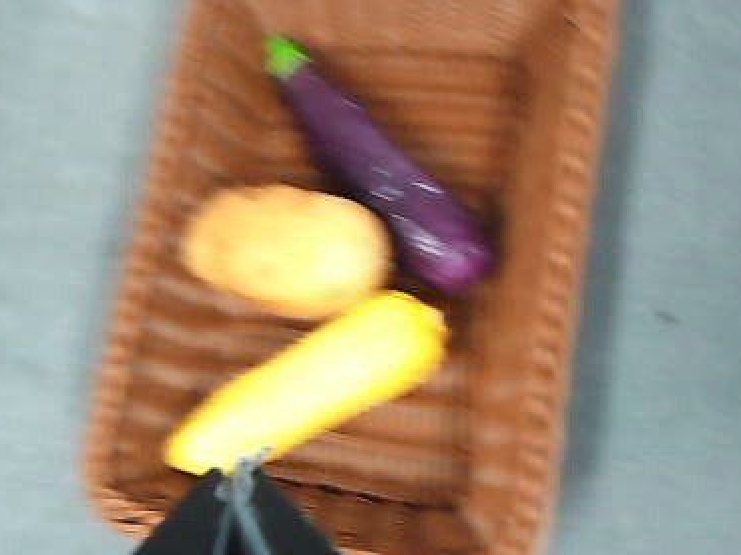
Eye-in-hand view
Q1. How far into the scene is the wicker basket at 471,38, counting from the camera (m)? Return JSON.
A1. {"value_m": 0.44}

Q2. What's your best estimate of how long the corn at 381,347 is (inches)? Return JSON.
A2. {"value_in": 5}

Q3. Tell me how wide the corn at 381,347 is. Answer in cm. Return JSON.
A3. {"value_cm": 4}

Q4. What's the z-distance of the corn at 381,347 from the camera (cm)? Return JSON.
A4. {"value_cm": 38}

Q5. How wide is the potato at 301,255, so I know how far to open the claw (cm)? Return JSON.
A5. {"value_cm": 5}

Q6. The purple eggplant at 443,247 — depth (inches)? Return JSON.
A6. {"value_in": 15}

